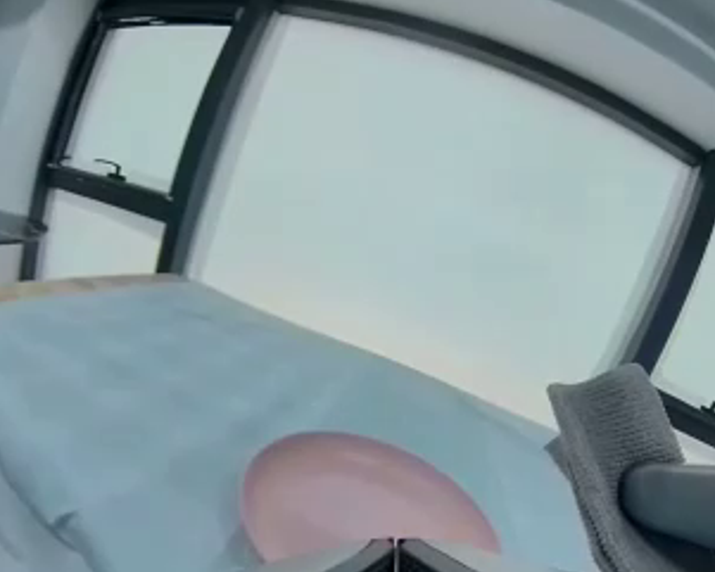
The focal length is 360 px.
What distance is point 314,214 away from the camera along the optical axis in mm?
1266

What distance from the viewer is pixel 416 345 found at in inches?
46.79

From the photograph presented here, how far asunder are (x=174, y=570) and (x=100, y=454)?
13.4 cm

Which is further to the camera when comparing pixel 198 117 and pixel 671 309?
pixel 198 117

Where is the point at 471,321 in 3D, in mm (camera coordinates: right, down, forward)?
(376, 112, 1146)

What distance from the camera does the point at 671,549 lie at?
77 mm

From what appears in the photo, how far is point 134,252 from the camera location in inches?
57.11

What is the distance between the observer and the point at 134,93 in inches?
56.79

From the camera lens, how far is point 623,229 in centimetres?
103.1

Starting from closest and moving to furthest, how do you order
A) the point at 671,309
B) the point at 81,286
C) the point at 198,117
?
the point at 81,286, the point at 671,309, the point at 198,117

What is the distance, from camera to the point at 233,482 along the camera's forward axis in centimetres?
29.2

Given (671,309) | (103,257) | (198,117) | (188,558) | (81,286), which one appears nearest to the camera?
(188,558)

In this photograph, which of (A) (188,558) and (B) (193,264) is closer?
(A) (188,558)

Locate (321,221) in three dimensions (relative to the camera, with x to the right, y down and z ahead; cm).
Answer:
(-12.3, -22.2, 125.9)

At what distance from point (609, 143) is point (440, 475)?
123.2 centimetres

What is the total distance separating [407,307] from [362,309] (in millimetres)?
155

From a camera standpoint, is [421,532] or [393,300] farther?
[393,300]

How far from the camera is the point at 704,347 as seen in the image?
37.20 inches

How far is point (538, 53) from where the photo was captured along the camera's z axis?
1.028m

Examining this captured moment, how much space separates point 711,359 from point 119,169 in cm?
250.3

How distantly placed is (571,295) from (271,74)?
132.6cm

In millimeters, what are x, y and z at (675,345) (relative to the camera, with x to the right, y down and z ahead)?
(1115, 161, 973)

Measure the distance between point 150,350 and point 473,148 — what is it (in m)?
1.082
